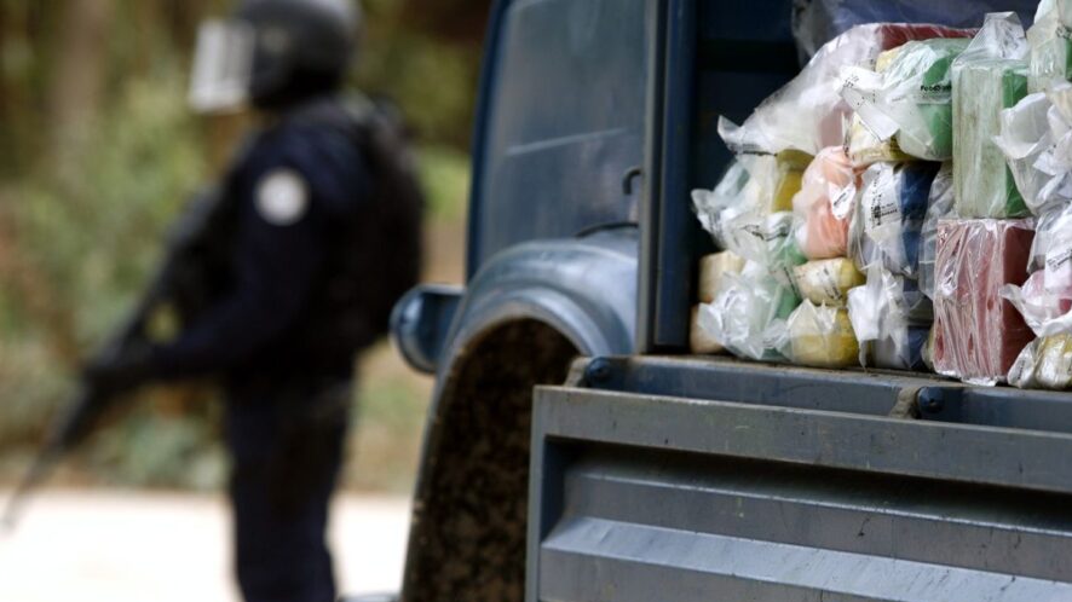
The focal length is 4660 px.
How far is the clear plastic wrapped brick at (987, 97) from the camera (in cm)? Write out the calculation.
Edges: (993, 12), (993, 219)
Real size ≈ 24.1 cm
Size in the image = 219 - 12 = 207 px
Depth = focal length × real size / size in the image = 4660 × 24.1 / 207 = 542.5 cm
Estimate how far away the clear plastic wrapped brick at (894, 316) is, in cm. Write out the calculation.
Edges: (876, 263), (876, 367)
Real size ≈ 13.0 cm
Size in the image = 367 - 263 = 104 px
Depth = focal length × real size / size in the image = 4660 × 13.0 / 104 = 582.5 cm
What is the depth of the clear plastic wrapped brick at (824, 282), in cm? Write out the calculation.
Edges: (792, 278), (864, 278)
Real size ≈ 9.2 cm
Size in the image = 864 - 792 = 72 px
Depth = focal length × real size / size in the image = 4660 × 9.2 / 72 = 595.4 cm
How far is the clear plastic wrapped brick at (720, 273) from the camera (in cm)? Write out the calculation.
Edges: (739, 256), (698, 300)
Real size ≈ 8.3 cm
Size in the image = √((739 - 698)² + (300 - 256)²) = 60 px
Depth = focal length × real size / size in the image = 4660 × 8.3 / 60 = 644.6 cm
